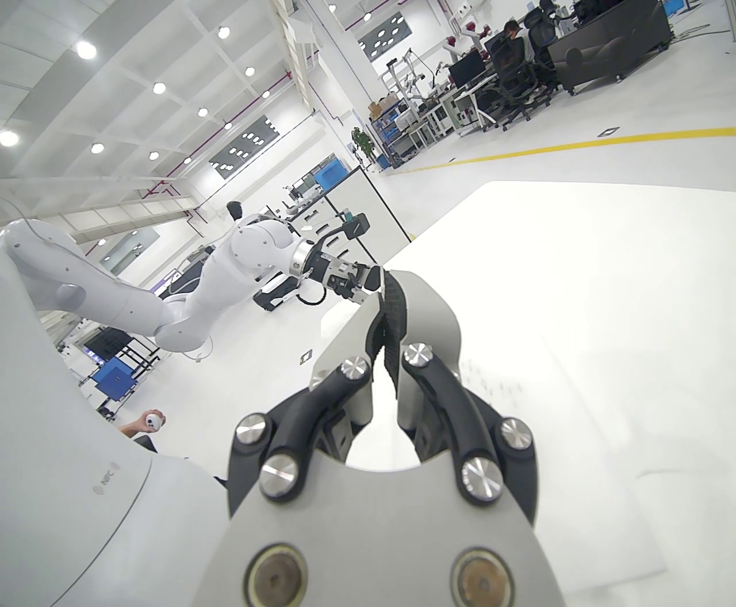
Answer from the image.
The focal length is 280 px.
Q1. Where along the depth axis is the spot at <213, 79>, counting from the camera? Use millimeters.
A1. Estimated at 4863 millimeters.

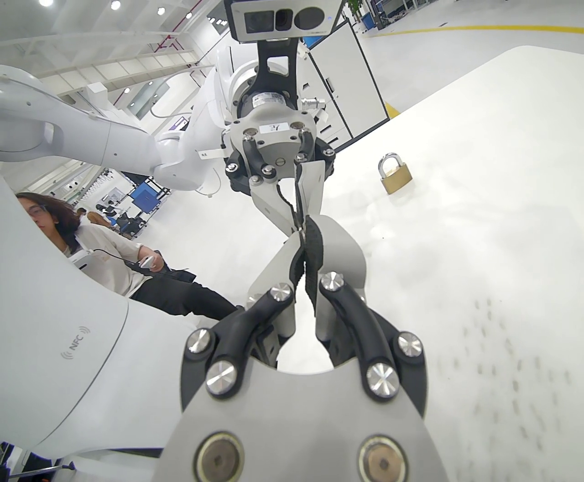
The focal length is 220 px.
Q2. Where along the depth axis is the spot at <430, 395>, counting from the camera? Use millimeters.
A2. Estimated at 171 millimeters.

